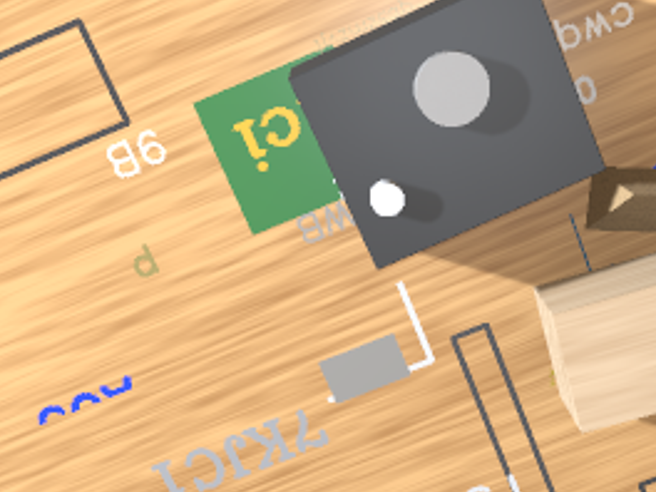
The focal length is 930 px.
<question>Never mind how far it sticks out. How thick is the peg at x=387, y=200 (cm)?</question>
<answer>1</answer>
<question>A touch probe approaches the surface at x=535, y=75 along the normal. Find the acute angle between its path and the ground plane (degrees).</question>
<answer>90</answer>
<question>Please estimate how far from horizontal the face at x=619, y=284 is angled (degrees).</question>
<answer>88</answer>
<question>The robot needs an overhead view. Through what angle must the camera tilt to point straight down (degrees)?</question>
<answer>16</answer>
